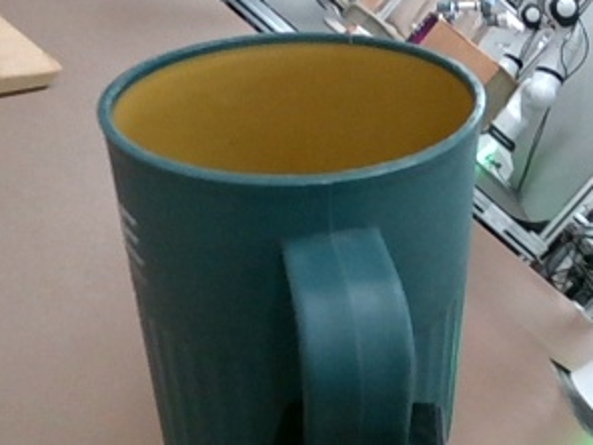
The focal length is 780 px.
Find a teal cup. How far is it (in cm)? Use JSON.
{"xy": [253, 197], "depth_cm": 12.9}
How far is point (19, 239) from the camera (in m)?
0.40
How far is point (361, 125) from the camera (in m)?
0.20
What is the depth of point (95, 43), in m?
0.76
